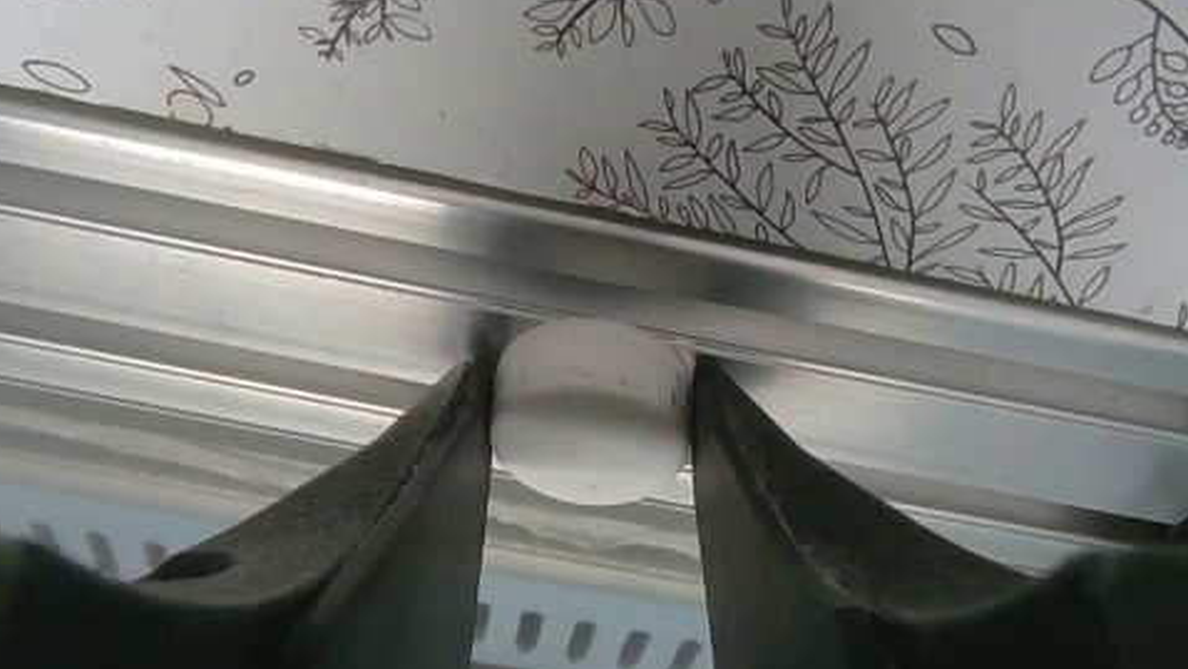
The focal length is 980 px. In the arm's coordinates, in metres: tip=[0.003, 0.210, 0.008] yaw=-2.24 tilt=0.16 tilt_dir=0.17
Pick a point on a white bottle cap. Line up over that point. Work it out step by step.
White bottle cap: at (595, 406)
Where the gripper would land: (589, 387)
Error right in the image ≈ 0.001 m
Error up in the image ≈ 0.006 m
Image right, in the arm's axes = (cos(yaw), sin(yaw)) = (cos(-2.24), sin(-2.24)) = (-0.620, -0.784)
Image up, in the arm's axes = (-sin(yaw), cos(yaw)) = (0.784, -0.620)
Move = error right · image right + error up · image up = 0.001 · (-0.620, -0.784) + 0.006 · (0.784, -0.620) = (0.004, -0.005) m
Goal = tip + move = (0.003, 0.210) + (0.004, -0.005) = (0.007, 0.205) m
Length of the move = √(0.004² + (-0.005)²) = 0.006 m
Already lined up (within 0.02 m)? 0.006 < 0.02, so yes
